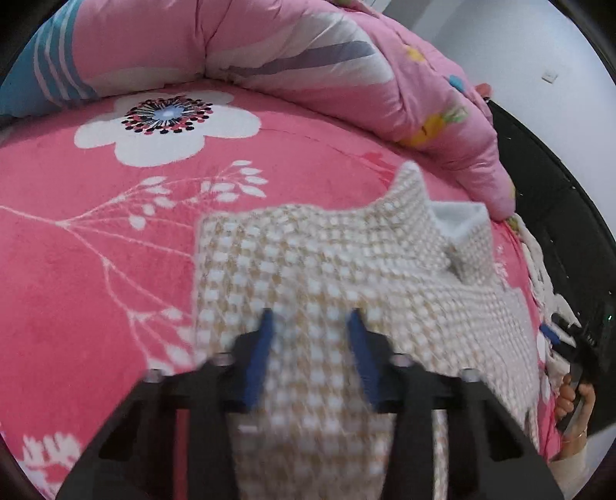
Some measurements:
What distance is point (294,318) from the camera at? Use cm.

13.1 cm

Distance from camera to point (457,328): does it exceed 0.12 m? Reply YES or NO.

YES

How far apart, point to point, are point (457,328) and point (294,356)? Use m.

0.152 m

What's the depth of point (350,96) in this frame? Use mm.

318 mm

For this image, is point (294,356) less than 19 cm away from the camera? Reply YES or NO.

YES

